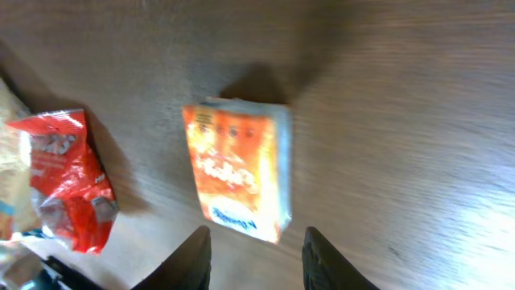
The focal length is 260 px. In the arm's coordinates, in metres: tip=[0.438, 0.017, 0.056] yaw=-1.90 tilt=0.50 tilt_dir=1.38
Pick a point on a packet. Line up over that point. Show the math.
Packet: at (74, 204)
Going straight down, the gripper lands at: (309, 161)
Gap right in the picture ≈ -0.224 m
Gap up in the picture ≈ -0.103 m
Picture right, in the arm's axes = (cos(yaw), sin(yaw)) = (cos(-1.90), sin(-1.90)) = (-0.323, -0.946)
Picture up, in the arm's axes = (-sin(yaw), cos(yaw)) = (0.946, -0.323)
Move = gap right × picture right + gap up × picture up = -0.224 × (-0.323, -0.946) + (-0.103) × (0.946, -0.323) = (-0.025, 0.245) m
Goal = tip + move = (0.438, 0.017) + (-0.025, 0.245) = (0.413, 0.262) m
Distance to move = √((-0.025)² + 0.245²) = 0.246 m
Lined up before the move (within 0.02 m)? 0.246 ≥ 0.02, so no
